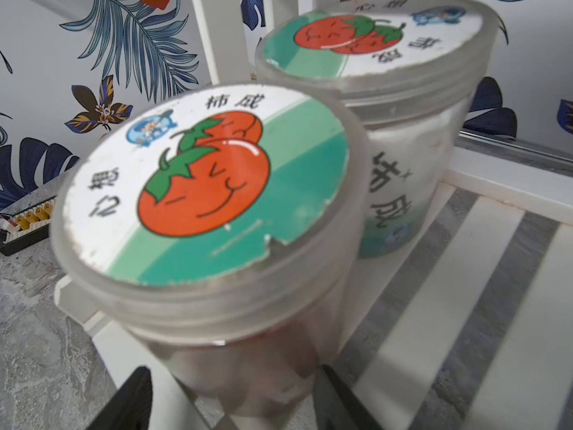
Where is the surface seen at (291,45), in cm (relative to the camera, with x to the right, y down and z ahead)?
(0.1, -6.3, 11.7)

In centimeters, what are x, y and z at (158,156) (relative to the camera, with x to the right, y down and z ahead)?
(-3.7, -1.6, 7.6)

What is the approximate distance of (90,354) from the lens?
0.248 meters

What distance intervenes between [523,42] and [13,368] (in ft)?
2.138

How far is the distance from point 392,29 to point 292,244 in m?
0.098

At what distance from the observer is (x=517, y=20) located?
14.94 inches

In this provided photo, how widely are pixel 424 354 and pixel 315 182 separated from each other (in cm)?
9.6

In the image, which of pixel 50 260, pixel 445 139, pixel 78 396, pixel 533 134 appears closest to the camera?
pixel 445 139

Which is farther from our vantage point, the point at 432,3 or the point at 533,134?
the point at 533,134

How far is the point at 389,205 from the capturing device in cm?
12.7

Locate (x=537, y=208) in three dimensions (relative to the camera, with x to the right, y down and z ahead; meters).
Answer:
(0.120, -0.002, 0.164)

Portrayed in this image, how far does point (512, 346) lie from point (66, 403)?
1.049 ft

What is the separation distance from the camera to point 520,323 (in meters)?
0.129

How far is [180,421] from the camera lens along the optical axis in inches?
3.82

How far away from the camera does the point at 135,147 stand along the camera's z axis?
8.0 cm

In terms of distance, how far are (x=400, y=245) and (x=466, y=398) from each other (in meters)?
0.063

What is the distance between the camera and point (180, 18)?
1.878 ft

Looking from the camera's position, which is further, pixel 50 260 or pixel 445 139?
pixel 50 260

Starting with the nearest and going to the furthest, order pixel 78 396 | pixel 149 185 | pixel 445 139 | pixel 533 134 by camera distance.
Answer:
pixel 149 185 < pixel 445 139 < pixel 78 396 < pixel 533 134

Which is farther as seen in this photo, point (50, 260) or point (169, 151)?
point (50, 260)

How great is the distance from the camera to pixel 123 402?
0.068 metres

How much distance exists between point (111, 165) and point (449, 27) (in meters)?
0.118

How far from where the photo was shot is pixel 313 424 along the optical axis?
0.196 m
